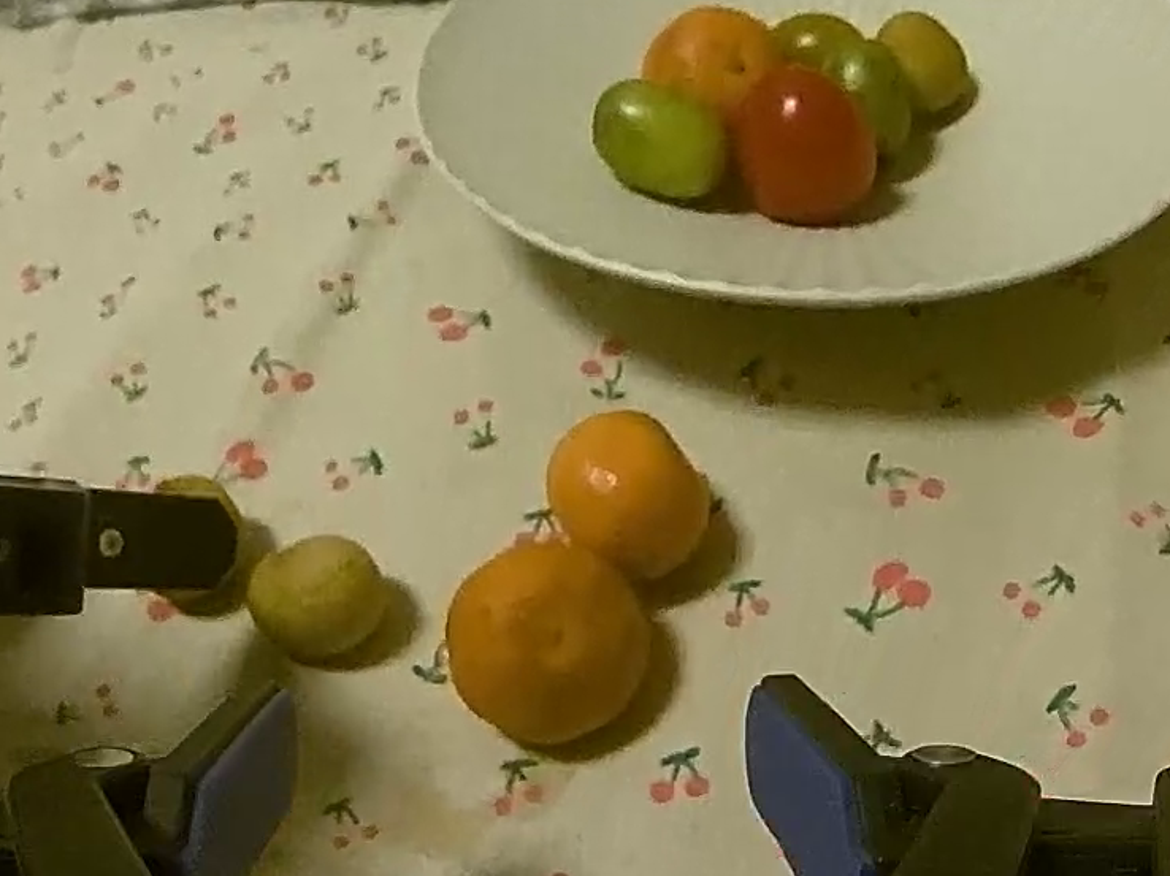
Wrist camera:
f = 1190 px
When the red fruit at (809,144) is dragged toward the photo's centre, which side of it trails, right or left? -> right
With x growing to the right, is centre_x minus the white plate at (1045,21)'s x less than zero? -> yes
If the red fruit at (809,144) were pushed to the right in the image, would it end up nearer the photo's centre? -> no
